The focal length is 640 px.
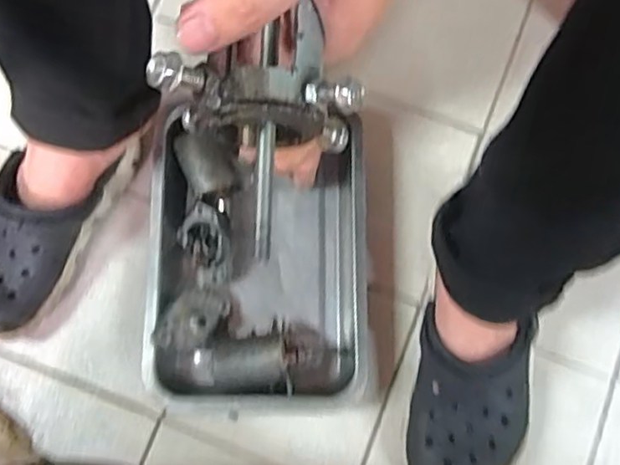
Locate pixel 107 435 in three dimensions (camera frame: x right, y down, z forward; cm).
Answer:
(-20.1, 20.1, 62.9)

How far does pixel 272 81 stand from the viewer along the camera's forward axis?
0.227 meters

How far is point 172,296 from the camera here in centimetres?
63.9

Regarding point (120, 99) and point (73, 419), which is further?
point (73, 419)

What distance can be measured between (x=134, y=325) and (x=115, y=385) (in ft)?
0.202

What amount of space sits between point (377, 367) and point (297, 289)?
11.3cm

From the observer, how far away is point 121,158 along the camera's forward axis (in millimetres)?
656

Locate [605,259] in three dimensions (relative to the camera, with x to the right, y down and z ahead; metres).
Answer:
(0.216, 0.020, 0.464)

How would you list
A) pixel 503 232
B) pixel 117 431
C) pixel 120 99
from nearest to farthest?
pixel 503 232, pixel 120 99, pixel 117 431

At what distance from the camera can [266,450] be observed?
63.0cm

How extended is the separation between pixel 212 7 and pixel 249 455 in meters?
0.514

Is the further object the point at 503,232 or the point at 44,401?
the point at 44,401

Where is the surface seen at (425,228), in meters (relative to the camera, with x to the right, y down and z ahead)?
(0.122, -0.004, 0.669)

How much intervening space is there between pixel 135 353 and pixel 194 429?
0.319 ft

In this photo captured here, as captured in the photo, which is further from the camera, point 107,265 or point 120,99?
point 107,265

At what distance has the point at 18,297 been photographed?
1.983 ft

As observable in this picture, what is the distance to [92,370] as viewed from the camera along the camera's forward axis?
645 mm

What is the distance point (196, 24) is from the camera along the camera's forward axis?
213 millimetres

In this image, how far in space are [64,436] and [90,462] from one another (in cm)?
3.6

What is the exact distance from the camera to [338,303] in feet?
2.117

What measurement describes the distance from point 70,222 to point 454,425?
402 millimetres

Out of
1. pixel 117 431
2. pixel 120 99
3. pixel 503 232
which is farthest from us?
pixel 117 431

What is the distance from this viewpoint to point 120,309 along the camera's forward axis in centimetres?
65.9
